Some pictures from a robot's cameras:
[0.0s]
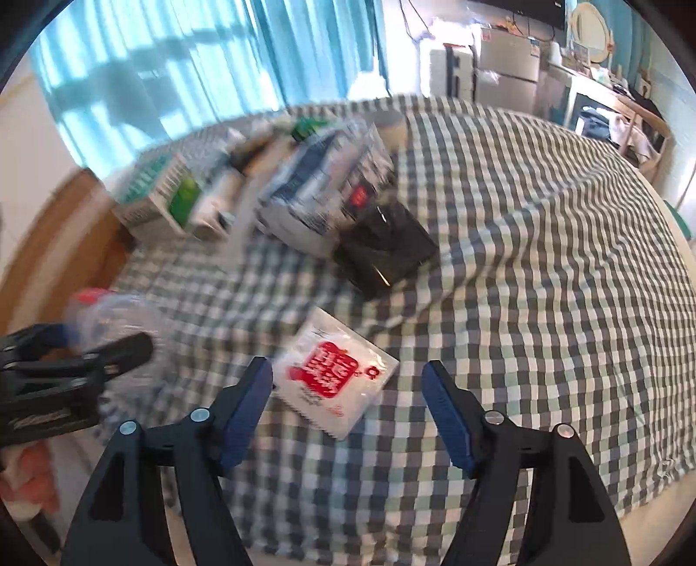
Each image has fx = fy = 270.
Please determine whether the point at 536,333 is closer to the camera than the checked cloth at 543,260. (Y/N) Y
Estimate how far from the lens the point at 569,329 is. 160 millimetres
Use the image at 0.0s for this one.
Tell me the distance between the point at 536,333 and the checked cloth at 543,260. 73 millimetres
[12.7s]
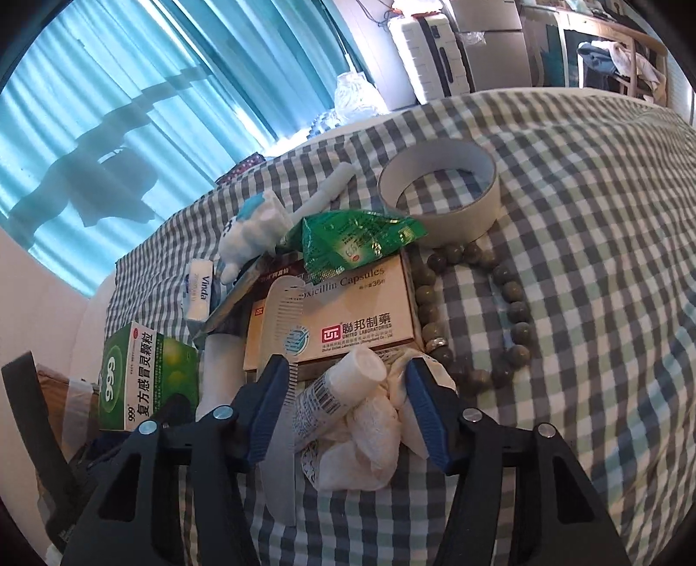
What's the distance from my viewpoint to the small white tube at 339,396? 112 millimetres
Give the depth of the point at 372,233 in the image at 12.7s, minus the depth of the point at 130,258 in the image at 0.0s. -145 millimetres
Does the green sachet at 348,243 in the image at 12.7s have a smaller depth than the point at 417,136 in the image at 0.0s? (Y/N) Y
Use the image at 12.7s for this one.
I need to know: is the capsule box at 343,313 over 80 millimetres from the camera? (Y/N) Y
